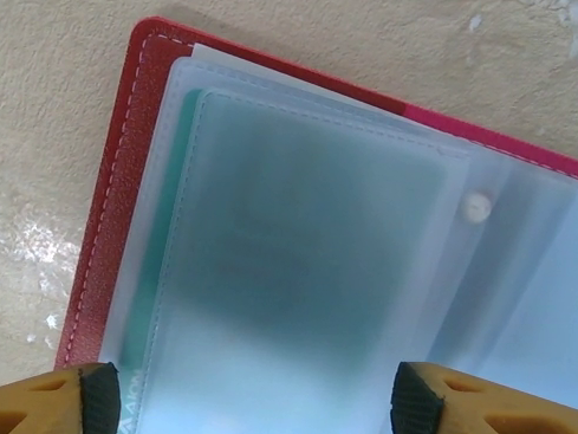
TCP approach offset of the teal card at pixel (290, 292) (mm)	11
